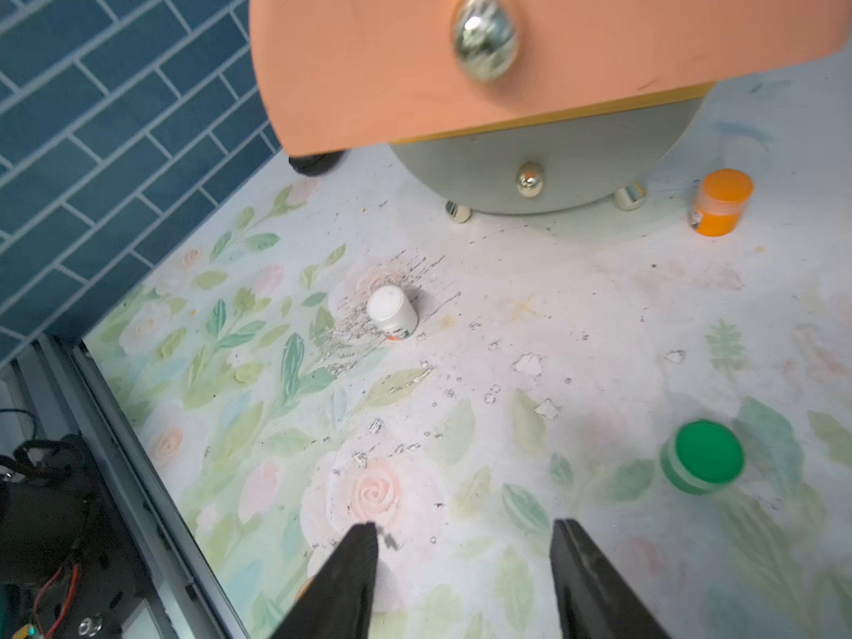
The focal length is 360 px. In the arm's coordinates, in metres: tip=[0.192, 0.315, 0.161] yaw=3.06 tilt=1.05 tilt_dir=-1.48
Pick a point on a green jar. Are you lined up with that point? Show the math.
Green jar: pixel (703, 456)
Spot straight below the gripper: (523, 559)
Offset right in the picture ~ 0.103 m
Offset up in the picture ~ 0.043 m
Picture right, in the arm's axes = (cos(yaw), sin(yaw)) = (cos(3.06), sin(3.06)) = (-0.997, 0.082)
Picture up, in the arm's axes = (-sin(yaw), cos(yaw)) = (-0.082, -0.997)
Move = offset right * picture right + offset up * picture up = 0.103 * (-0.997, 0.082) + 0.043 * (-0.082, -0.997) = (-0.106, -0.034) m
New position = tip + move = (0.192, 0.315) + (-0.106, -0.034) = (0.086, 0.281) m
Length of the move = sqrt((-0.106)**2 + (-0.034)**2) = 0.111 m
Lined up (within 0.02 m)? 0.111 >= 0.02, so no
